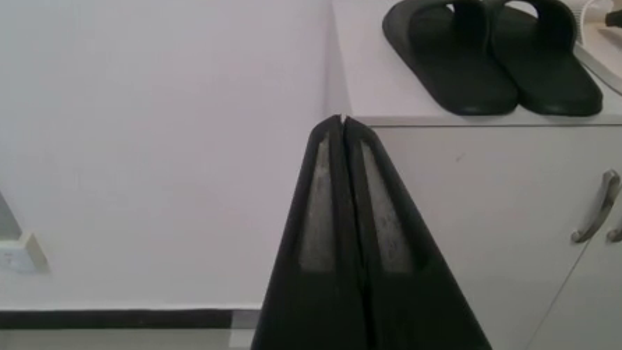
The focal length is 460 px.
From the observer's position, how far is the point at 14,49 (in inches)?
21.86

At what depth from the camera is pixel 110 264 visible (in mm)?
822

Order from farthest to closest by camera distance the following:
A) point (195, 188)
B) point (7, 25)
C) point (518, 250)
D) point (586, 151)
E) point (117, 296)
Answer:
point (117, 296), point (195, 188), point (7, 25), point (518, 250), point (586, 151)

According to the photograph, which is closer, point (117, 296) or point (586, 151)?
point (586, 151)

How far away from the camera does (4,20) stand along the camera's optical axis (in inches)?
20.92

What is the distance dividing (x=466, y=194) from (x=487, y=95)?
91 mm

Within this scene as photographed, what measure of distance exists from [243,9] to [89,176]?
360 mm

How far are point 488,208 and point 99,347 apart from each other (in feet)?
2.74

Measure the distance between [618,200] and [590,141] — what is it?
85mm

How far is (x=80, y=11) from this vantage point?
1.738 ft

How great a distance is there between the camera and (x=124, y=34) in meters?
0.55

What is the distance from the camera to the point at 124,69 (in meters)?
0.58

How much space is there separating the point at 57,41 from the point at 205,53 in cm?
18.4

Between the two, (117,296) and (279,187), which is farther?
(117,296)

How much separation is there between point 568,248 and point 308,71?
14.20 inches

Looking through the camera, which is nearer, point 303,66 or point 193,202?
point 303,66

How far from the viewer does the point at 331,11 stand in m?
0.52

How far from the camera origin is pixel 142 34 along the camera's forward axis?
55.3cm

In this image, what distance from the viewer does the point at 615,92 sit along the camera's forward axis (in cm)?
36.9

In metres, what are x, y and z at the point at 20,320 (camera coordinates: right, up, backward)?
(-0.583, -0.290, -0.905)

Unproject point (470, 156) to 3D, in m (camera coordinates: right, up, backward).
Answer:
(0.124, 0.015, -0.355)

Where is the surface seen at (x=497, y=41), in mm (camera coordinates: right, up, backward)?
(165, 120, -398)

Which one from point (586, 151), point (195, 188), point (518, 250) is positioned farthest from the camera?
point (195, 188)
